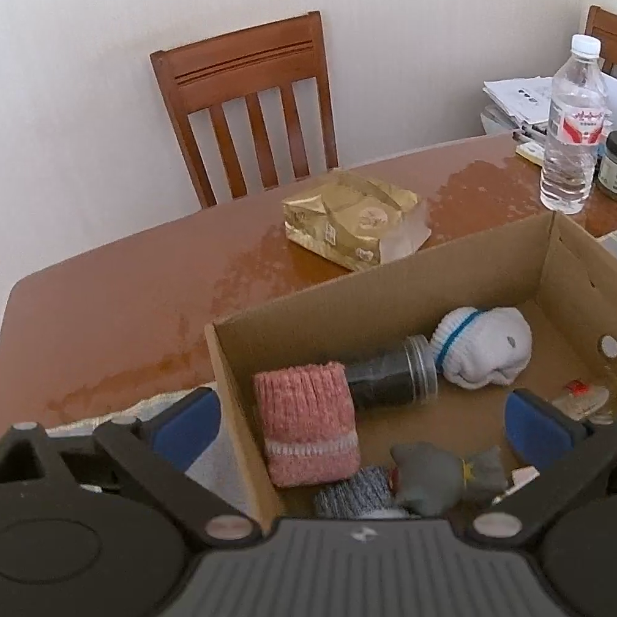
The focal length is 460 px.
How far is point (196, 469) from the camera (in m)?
0.309
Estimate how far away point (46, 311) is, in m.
0.447
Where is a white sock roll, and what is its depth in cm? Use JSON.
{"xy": [484, 345], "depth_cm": 33.0}
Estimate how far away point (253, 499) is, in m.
0.194
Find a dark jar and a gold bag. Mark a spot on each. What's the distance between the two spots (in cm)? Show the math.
Dark jar: pixel (390, 378), depth ≈ 32.0 cm
Gold bag: pixel (357, 221), depth ≈ 43.5 cm
Gap in the image plane ≈ 13.0 cm
Depth gap = 43.5 − 32.0 = 11.5 cm
Distance = √(gap in the image plane² + depth gap²) = √(13.0² + 11.5²) = 17.4 cm
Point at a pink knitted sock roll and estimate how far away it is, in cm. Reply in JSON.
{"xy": [307, 420], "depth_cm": 27.3}
